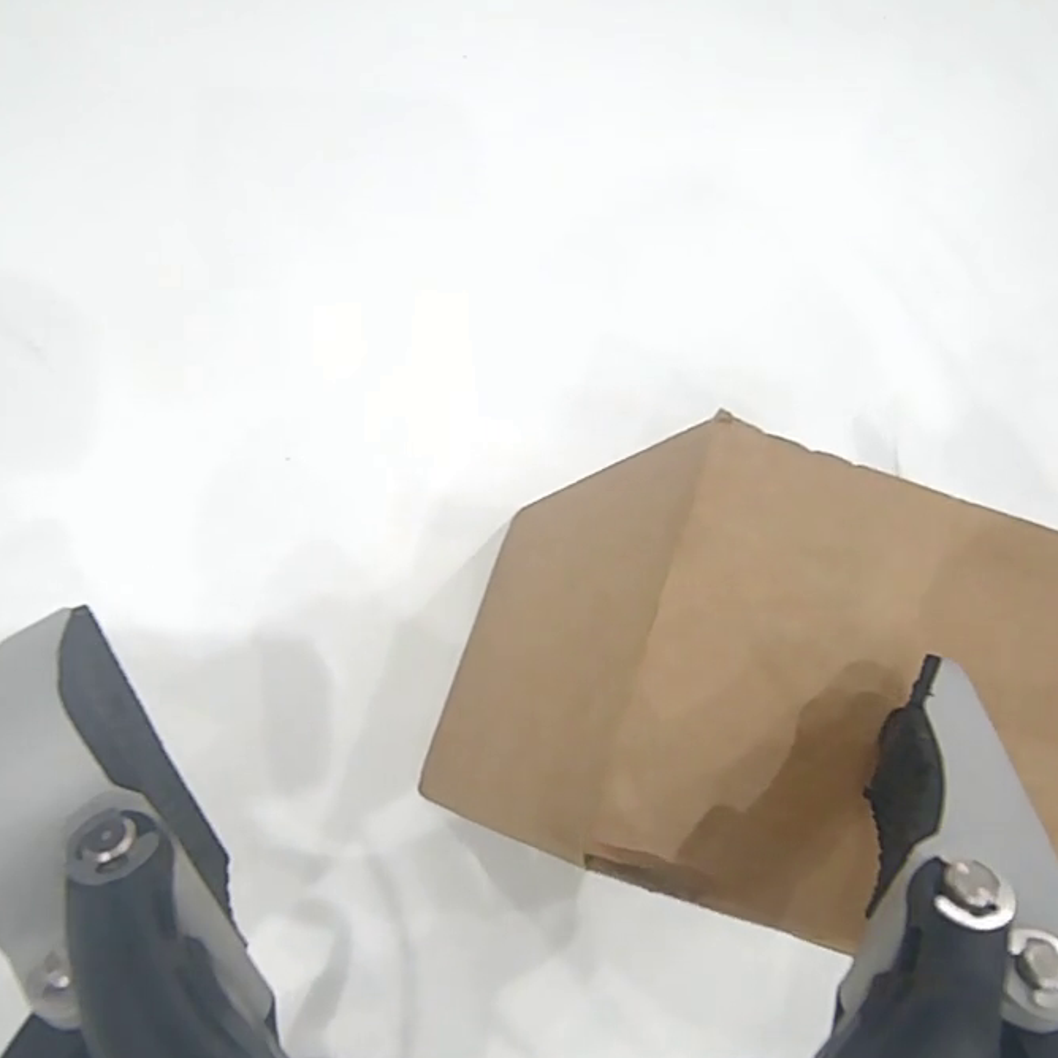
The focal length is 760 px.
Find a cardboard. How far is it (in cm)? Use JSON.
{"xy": [697, 639], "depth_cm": 12.7}
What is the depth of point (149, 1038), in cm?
6.2
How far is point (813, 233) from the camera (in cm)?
26.7
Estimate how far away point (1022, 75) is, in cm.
34.8
